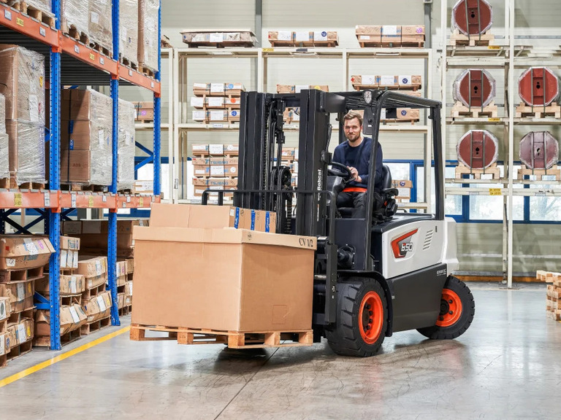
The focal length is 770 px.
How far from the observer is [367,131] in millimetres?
6938

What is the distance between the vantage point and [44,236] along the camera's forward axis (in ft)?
24.7

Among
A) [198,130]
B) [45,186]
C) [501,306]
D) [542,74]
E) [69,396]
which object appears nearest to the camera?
[69,396]

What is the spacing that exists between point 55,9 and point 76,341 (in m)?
3.37

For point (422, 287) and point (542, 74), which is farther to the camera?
point (542, 74)

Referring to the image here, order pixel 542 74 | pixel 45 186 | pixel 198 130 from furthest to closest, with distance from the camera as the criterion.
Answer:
pixel 198 130 → pixel 542 74 → pixel 45 186

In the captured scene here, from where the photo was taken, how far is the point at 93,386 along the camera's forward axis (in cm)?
589

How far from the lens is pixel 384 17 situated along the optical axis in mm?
16938

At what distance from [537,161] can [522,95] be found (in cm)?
129

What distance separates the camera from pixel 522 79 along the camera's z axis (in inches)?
573

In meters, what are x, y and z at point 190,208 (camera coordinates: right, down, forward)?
(-0.72, -0.01, 6.17)

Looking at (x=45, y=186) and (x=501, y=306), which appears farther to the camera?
(x=501, y=306)

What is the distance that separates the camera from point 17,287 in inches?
274

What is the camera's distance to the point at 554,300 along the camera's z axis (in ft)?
33.3

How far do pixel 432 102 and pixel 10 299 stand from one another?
4526mm

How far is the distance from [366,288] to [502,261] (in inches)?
398

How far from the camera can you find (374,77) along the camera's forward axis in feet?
48.7

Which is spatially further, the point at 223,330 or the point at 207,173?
the point at 207,173

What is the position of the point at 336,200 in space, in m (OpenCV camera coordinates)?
(0.52, -0.08, 7.15)

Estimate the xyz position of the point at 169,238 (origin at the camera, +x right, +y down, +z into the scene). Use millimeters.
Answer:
(-887, 224, 6137)

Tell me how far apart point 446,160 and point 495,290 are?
351 cm

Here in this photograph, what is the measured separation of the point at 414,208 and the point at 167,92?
6111mm

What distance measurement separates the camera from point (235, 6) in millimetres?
17328
